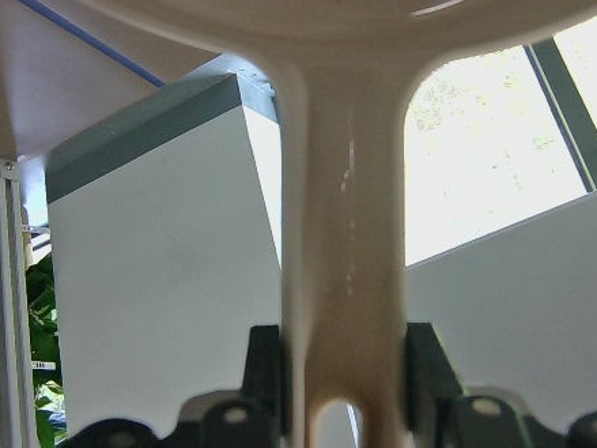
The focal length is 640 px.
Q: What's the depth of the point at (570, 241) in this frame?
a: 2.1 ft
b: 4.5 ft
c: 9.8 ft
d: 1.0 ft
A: b
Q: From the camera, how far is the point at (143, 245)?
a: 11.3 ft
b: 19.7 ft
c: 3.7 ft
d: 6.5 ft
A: d
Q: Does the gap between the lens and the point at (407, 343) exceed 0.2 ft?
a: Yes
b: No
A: a
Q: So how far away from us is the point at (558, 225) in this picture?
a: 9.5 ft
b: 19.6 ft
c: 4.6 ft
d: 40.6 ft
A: c
